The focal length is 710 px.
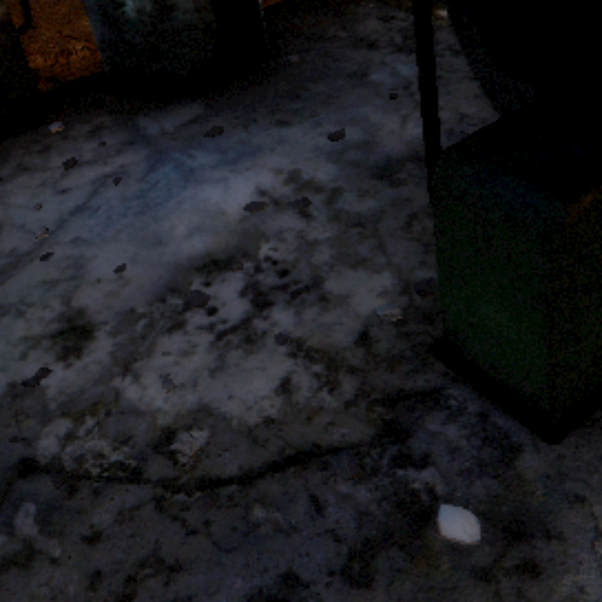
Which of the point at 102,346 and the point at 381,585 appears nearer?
the point at 381,585

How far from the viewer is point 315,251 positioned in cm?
514

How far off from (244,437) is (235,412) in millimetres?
178

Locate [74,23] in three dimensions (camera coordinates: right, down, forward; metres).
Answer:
(-2.80, -3.40, 8.07)

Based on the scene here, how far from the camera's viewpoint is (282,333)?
4.59 m

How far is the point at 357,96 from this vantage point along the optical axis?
6.88m

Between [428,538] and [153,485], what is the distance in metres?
1.39

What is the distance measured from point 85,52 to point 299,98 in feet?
10.4

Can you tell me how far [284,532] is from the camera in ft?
11.9

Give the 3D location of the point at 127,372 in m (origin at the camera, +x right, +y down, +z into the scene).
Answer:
(-1.09, 0.41, 4.54)

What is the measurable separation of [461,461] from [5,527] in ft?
7.61

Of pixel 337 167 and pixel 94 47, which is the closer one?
pixel 337 167

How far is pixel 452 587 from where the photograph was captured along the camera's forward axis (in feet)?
10.9

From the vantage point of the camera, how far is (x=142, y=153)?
6.68 metres

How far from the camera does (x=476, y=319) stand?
380 centimetres

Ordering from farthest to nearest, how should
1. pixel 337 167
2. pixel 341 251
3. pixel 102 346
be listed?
1. pixel 337 167
2. pixel 341 251
3. pixel 102 346

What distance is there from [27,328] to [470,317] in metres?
3.02

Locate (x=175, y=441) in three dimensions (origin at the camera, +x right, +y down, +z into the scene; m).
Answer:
(-0.69, 0.72, 4.07)

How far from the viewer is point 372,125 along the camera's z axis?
639 cm

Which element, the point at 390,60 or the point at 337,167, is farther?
the point at 390,60

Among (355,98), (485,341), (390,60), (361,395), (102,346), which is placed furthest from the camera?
(390,60)

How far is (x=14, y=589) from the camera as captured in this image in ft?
11.9

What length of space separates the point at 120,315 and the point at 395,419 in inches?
80.6
